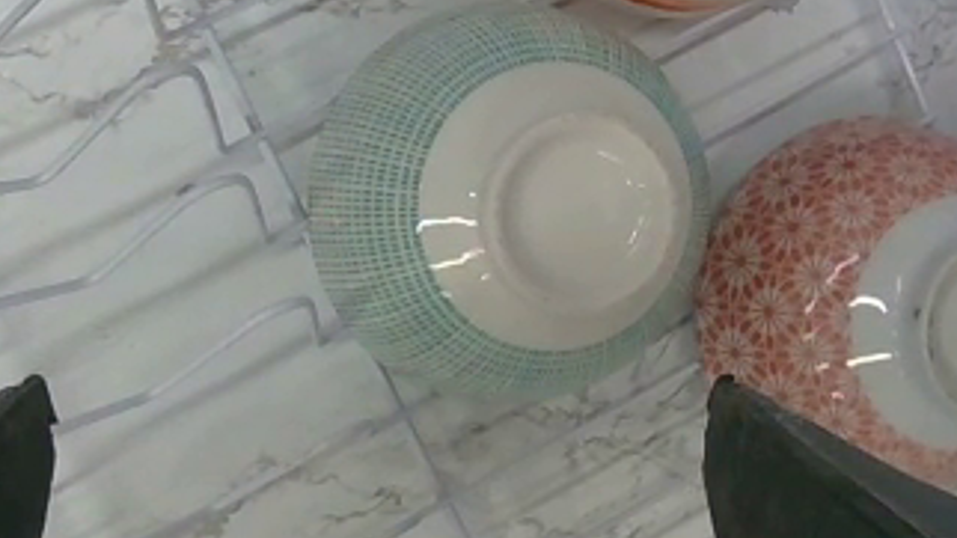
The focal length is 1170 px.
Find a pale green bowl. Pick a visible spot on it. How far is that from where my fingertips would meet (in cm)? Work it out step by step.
Where the fingertips would meet: at (375, 421), depth ≈ 14.9 cm
Pale green bowl: at (399, 99), depth ≈ 28.9 cm
Forward = object depth - fingertip depth = 28.9 - 14.9 = 14.0 cm
Right of the fingertips ≈ 0.4 cm
Down from the fingertips ≈ -6.0 cm
Straight-line distance = sqrt(forward^2 + right^2 + down^2) = sqrt(14.0^2 + 0.4^2 + (-6.0)^2) = 15.2 cm
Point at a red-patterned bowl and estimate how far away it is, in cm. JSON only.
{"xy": [887, 283], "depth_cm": 30.6}
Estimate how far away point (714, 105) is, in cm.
36.6
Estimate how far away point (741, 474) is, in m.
0.137
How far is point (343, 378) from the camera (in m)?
0.348
